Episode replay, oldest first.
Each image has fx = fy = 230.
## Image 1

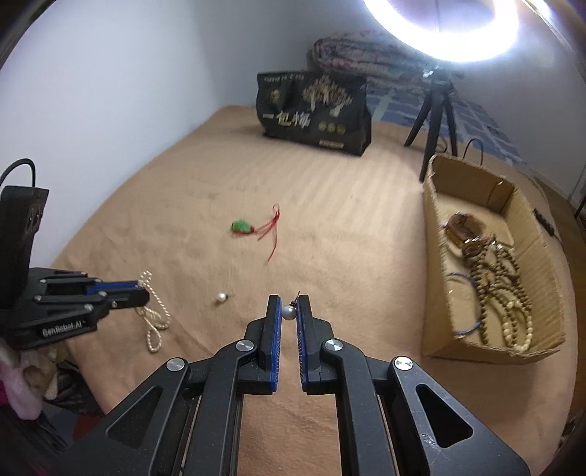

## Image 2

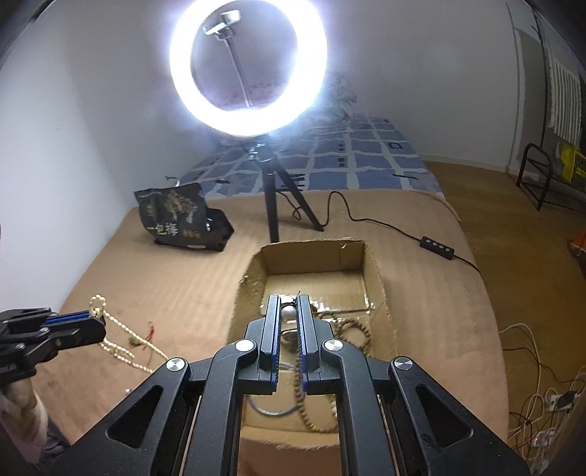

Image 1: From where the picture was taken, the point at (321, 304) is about two hundred six millimetres away.
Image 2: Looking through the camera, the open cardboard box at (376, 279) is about two hundred sixty-eight millimetres away.
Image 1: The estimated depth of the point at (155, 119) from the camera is four hundred forty-seven millimetres.
